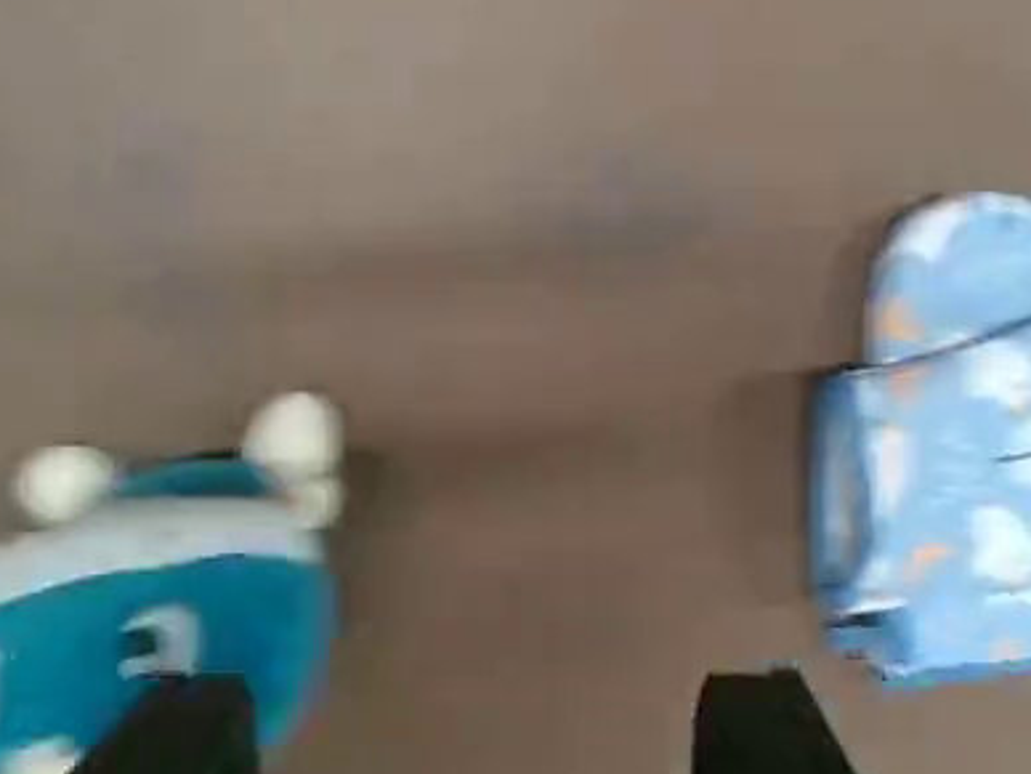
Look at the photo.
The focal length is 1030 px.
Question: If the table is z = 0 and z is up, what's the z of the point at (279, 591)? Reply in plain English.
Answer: It's 0.145 m up.

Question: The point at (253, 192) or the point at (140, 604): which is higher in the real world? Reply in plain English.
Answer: The point at (140, 604) is higher.

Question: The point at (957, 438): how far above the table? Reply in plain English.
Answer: Its height is 0.041 m.

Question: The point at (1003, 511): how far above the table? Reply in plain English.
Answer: Its height is 0.041 m.

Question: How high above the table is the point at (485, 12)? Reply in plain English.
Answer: Its height is 0.000 m.

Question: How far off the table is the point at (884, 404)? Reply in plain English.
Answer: Its height is 0.036 m.

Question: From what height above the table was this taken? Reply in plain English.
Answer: The camera is at 0.477 m.

